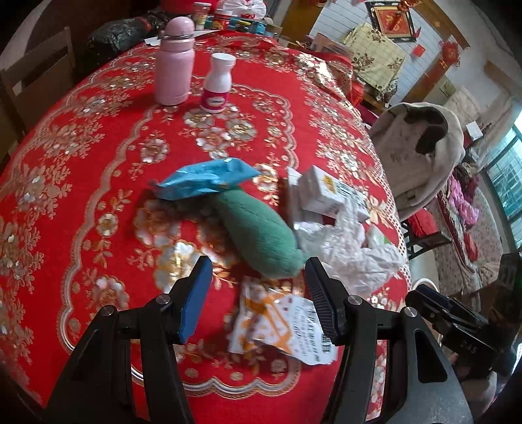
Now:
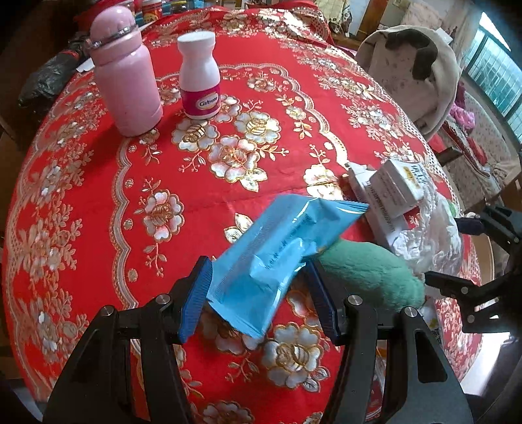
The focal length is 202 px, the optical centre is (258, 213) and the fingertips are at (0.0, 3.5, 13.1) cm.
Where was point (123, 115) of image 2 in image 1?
[161, 89]
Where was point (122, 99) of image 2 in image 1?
[165, 78]
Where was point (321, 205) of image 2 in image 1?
[237, 164]
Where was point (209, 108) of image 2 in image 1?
[215, 106]
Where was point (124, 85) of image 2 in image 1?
[170, 70]
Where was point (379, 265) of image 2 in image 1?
[261, 214]
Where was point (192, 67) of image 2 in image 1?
[214, 75]
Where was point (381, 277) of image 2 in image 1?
[259, 222]
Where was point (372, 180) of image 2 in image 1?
[299, 181]
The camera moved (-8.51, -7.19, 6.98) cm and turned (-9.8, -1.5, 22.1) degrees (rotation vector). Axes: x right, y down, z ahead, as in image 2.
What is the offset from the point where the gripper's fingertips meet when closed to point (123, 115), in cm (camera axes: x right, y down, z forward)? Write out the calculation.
Match in image 1: (161, 89)
Lens distortion: too large to triangulate
Estimated depth ≈ 17.7 cm
Right of the camera ≈ -15.9 cm
Down from the camera ≈ -11.5 cm
Offset = (right, down, depth) − fingertips = (-15.9, -11.5, 17.7) − (0.0, 3.5, 13.1) = (-15.9, -15.0, 4.6) cm
Between the fingers? no
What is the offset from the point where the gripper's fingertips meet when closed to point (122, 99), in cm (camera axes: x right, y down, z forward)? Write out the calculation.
Match in image 1: (165, 78)
Lens distortion: too large to triangulate
Estimated depth ≈ 15.7 cm
Right of the camera ≈ -15.0 cm
Down from the camera ≈ -12.6 cm
Offset = (right, down, depth) − fingertips = (-15.0, -12.6, 15.7) − (0.0, 3.5, 13.1) = (-15.0, -16.1, 2.6) cm
Between the fingers? no
